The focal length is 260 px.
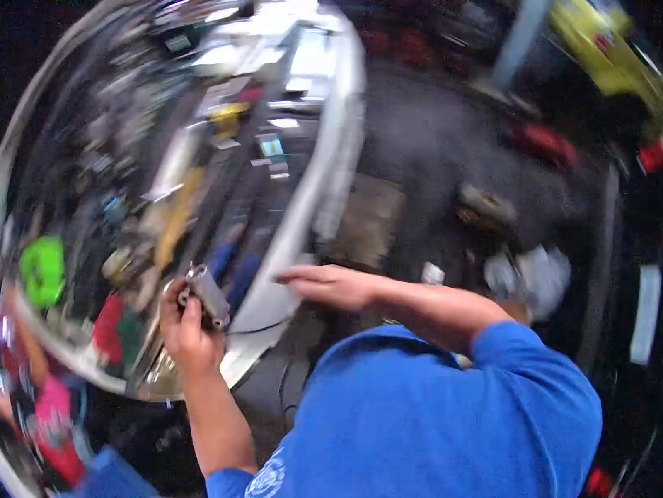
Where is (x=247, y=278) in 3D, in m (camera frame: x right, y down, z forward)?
(-0.183, 0.063, 0.535)

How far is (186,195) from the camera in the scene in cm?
43.5

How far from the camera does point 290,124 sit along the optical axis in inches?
20.93

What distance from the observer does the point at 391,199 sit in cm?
125.6

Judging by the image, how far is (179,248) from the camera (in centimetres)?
43.5

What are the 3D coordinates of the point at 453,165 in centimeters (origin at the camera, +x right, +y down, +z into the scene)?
(68.9, -47.6, 127.7)

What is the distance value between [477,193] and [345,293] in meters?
1.273

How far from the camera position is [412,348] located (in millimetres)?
338

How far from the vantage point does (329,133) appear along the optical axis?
2.050 ft

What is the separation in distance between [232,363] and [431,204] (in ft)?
3.976

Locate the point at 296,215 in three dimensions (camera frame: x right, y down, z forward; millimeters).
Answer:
(-80, -78, 589)

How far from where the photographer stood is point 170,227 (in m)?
0.427

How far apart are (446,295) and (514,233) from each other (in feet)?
3.925

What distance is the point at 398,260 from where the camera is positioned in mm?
1234

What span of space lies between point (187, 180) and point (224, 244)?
15.3 centimetres

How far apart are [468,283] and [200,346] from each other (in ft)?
4.463

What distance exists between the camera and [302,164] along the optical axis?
1.902 feet
